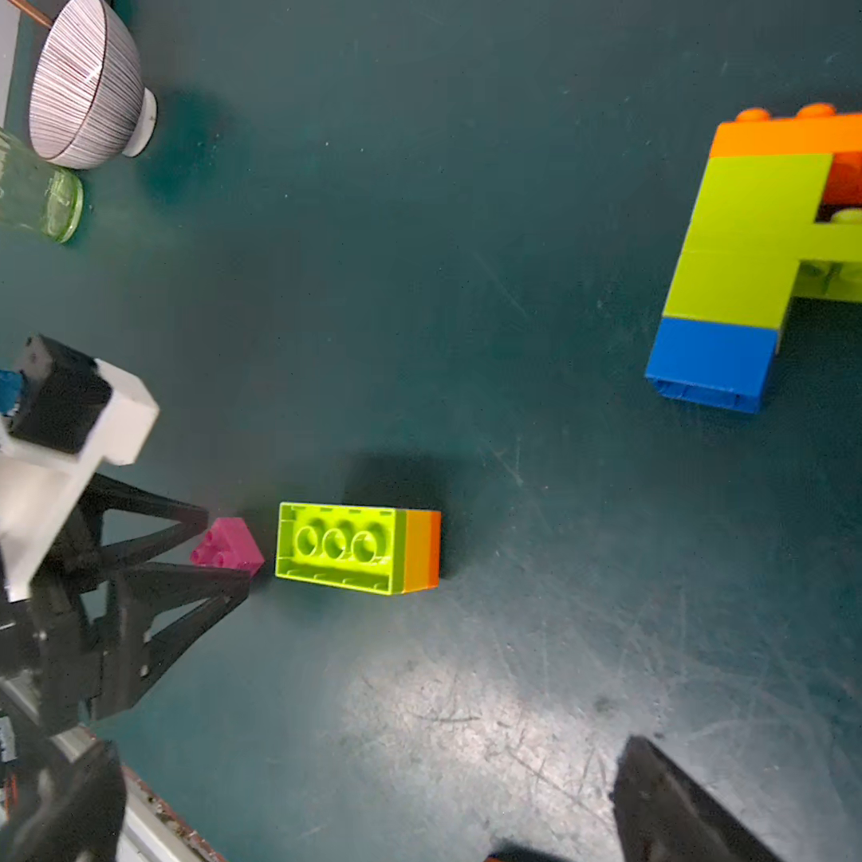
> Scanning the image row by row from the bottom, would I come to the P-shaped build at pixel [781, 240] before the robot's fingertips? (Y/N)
N.
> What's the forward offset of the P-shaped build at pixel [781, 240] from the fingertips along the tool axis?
10.9 cm or so.
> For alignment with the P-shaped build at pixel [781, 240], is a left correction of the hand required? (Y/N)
N
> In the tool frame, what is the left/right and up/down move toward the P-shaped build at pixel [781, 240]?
You'd move 12.3 cm to the right and 7.3 cm up.
